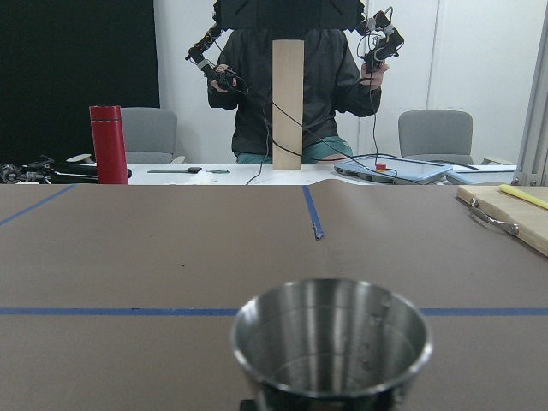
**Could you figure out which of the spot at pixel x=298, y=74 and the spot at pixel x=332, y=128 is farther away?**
the spot at pixel x=332, y=128

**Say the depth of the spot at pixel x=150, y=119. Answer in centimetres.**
225 cm

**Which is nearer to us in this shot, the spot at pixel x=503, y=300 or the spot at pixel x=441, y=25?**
the spot at pixel x=503, y=300

